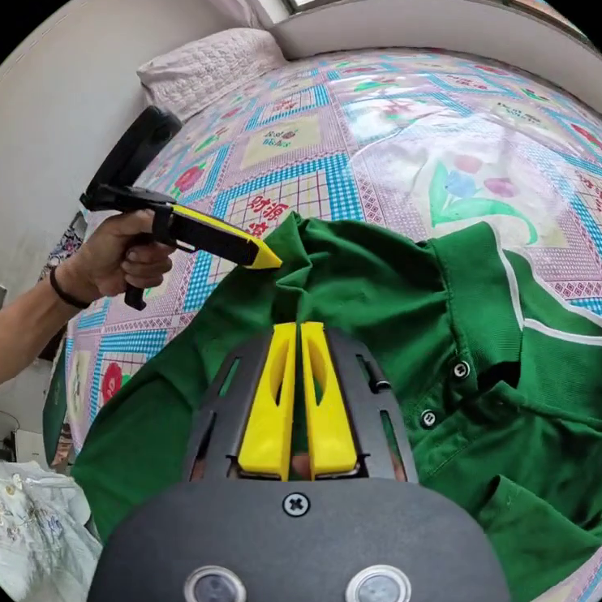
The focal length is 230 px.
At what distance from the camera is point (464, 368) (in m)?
0.152

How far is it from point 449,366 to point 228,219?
16.76 inches

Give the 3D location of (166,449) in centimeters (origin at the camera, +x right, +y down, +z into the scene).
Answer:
(-18.6, 19.5, 23.3)

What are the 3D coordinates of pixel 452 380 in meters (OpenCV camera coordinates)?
(0.128, 0.062, 0.157)

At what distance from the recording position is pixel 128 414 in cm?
28.1

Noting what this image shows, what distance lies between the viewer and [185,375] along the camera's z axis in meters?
0.266

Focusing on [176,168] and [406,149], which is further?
[176,168]

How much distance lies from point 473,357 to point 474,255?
10.3 cm

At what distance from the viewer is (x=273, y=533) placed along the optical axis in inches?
1.29

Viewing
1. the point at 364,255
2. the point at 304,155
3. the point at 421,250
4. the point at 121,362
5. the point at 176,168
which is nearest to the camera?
the point at 421,250

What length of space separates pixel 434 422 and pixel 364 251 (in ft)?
0.602

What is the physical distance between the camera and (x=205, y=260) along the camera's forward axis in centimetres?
38.5

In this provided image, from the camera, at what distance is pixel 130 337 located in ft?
1.237

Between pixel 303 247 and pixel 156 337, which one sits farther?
pixel 156 337

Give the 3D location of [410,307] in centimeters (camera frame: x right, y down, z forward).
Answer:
(10.0, 0.4, 19.4)

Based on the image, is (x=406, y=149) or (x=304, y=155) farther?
(x=304, y=155)

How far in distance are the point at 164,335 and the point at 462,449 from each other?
1.406 feet

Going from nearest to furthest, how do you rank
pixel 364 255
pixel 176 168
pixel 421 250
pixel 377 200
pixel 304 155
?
pixel 421 250
pixel 364 255
pixel 377 200
pixel 304 155
pixel 176 168

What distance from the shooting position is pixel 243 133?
25.55 inches

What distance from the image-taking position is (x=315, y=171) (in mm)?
386

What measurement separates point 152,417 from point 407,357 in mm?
344

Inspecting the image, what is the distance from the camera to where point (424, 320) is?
189mm

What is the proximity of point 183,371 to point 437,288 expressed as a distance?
12.34 inches
